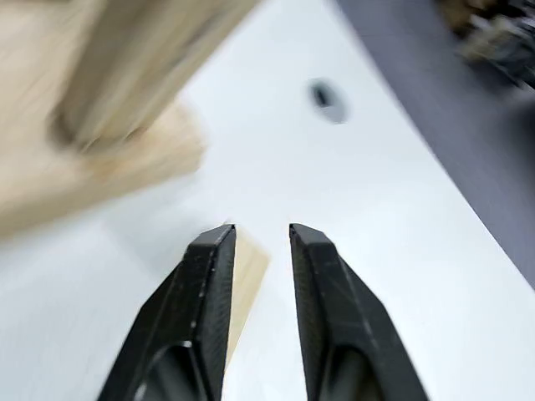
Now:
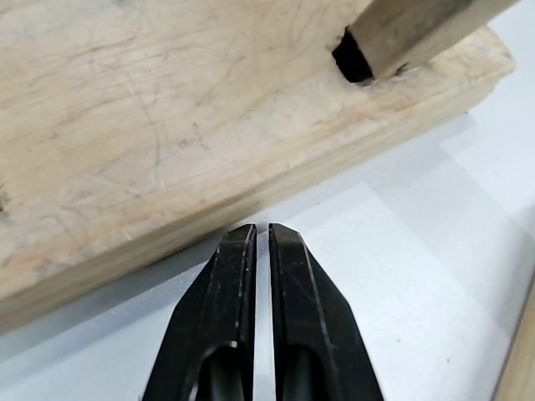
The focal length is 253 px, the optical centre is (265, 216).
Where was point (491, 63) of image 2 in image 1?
[190, 136]
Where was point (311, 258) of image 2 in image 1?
on the gripper
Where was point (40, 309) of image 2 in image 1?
out of view
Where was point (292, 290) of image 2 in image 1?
on the gripper
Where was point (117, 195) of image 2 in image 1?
out of view
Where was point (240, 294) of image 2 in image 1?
on the gripper
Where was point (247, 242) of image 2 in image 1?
on the gripper
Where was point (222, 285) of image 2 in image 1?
on the gripper
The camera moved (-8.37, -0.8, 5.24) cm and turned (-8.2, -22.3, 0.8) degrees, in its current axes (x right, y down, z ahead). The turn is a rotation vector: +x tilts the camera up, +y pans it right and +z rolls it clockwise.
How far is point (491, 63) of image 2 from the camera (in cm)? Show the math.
Match in image 1: (190, 136)
Lens distortion: small
Corrected for the turn = (190, 136) rotated by (8.2, 22.3, -0.8) degrees = (288, 98)
Disparity in x = 288 - 491 = -203 px
Pixels from centre = 288 - 265 = 23 px
Depth = (focal length × move right - pixels from centre × move ahead) / disparity = (253 × (-8.37) - 23 × 5.24) / (-203) = (-2117.61 - 120.52) / (-203) = -2238.13 / (-203) = 11.0 cm
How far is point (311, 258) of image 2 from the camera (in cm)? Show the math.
Match in image 1: it moves with the camera, so can't triangulate
Estimated depth ≈ 6.8 cm
